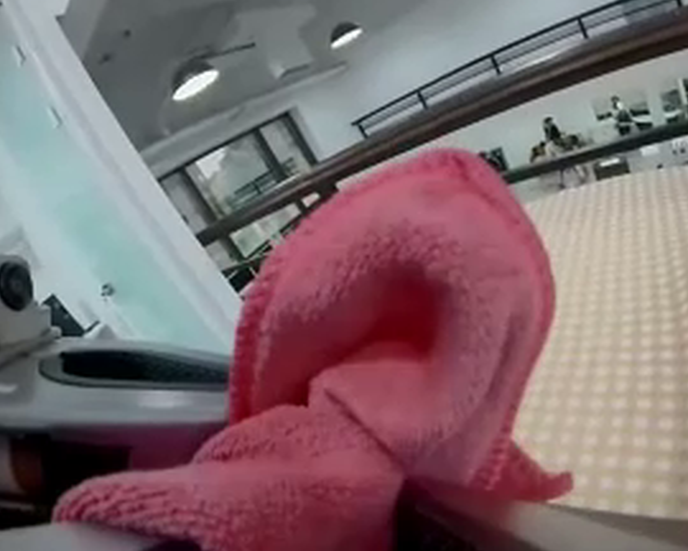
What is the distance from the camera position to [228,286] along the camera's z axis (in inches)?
78.01

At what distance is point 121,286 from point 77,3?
1616 mm

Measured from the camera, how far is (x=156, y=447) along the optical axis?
0.313 ft

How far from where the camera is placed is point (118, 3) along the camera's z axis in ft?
11.595

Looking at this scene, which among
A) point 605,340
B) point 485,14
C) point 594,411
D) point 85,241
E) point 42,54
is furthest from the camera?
point 485,14

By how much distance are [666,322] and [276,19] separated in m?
5.891

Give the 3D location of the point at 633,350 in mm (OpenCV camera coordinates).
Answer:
(297, 77, 333)

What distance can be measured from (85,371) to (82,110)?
6.489 feet

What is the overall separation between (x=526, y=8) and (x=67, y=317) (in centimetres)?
812.9

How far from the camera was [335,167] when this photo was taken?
50.43 inches

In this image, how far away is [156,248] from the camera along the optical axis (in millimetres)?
1765

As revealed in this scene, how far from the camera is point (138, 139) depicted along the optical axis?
4593 millimetres

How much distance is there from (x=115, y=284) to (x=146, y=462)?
8.498 ft

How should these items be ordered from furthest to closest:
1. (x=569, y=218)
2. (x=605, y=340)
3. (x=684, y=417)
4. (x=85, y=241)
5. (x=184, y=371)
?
(x=85, y=241)
(x=569, y=218)
(x=605, y=340)
(x=684, y=417)
(x=184, y=371)

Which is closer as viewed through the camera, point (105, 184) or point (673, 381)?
point (673, 381)

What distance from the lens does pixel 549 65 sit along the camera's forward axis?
2.511 ft

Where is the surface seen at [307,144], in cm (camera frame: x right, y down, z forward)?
(-74.0, -260.5, 739.4)

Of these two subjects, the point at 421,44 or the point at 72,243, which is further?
the point at 421,44

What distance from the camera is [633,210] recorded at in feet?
1.753

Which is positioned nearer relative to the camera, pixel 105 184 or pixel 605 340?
pixel 605 340

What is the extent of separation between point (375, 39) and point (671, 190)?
788.7 cm

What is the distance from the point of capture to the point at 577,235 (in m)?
0.571

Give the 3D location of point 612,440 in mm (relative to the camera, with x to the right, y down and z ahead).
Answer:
(231, 142, 274)
